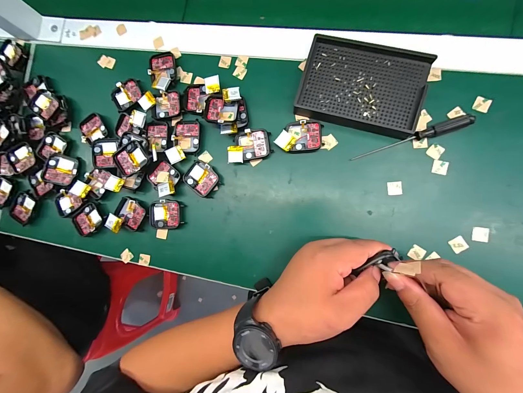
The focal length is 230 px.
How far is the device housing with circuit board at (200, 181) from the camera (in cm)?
30.6
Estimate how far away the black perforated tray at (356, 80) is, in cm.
27.6
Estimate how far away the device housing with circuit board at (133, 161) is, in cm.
30.2
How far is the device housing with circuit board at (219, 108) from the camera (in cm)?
29.7
